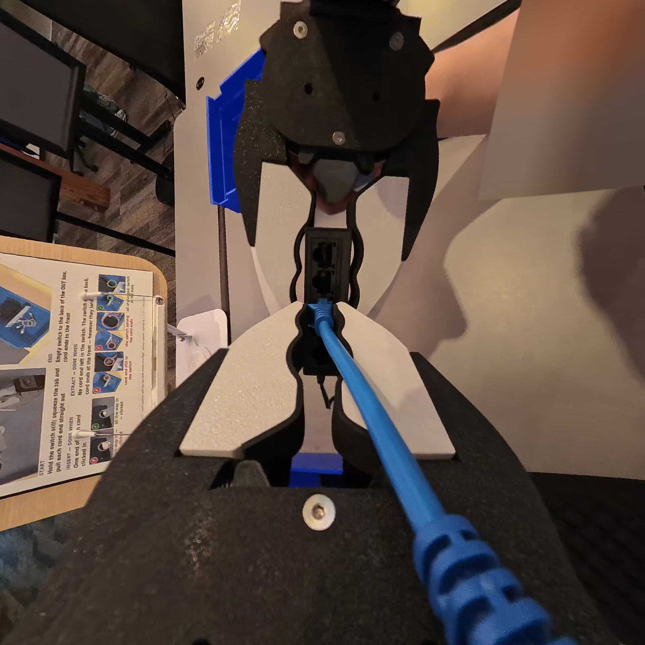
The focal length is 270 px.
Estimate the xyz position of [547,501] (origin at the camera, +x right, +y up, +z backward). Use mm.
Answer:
(215, -171, -259)

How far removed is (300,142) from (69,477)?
45.4cm

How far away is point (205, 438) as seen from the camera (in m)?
0.066

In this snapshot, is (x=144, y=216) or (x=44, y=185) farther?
(x=144, y=216)

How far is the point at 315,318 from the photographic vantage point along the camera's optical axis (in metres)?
0.128

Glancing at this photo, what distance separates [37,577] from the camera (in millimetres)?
2695

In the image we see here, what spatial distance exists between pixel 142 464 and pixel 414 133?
0.525 feet

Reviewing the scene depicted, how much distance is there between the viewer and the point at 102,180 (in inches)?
107.00

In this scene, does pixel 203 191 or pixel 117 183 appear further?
pixel 117 183

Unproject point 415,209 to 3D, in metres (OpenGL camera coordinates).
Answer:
(0.046, 0.057, -0.136)

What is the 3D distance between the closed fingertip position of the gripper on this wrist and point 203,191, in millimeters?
632

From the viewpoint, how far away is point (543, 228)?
0.298m

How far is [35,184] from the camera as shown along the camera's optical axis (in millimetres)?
813

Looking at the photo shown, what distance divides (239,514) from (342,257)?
0.117 m

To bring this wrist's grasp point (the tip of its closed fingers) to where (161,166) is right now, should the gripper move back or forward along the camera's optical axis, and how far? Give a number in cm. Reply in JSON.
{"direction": "forward", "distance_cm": 76.1}

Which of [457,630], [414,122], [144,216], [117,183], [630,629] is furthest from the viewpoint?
[117,183]

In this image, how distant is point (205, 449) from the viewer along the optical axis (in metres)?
0.063

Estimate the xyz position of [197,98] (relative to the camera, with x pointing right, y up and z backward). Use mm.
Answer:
(-340, 608, -736)

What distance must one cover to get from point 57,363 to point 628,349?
633mm

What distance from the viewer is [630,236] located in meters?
0.262

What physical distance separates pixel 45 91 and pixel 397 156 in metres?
0.989

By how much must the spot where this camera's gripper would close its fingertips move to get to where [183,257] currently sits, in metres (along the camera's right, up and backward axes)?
(-0.329, 0.146, -0.497)

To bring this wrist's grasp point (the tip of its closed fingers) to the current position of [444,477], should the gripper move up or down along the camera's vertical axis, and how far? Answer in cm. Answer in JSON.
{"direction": "down", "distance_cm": 4.2}

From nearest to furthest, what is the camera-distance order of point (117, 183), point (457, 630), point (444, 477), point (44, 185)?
point (457, 630)
point (444, 477)
point (44, 185)
point (117, 183)

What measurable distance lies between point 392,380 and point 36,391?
44.8 centimetres

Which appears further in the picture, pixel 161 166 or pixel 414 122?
pixel 161 166

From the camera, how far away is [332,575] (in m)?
0.042
